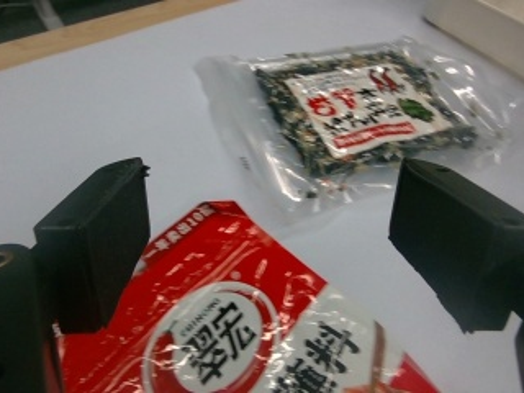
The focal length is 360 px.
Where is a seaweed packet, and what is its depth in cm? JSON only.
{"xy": [325, 115], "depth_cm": 30.6}
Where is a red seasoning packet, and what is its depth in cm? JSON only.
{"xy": [233, 323], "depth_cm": 21.2}
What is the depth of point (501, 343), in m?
0.224
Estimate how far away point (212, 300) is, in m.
0.218
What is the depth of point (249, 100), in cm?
31.2
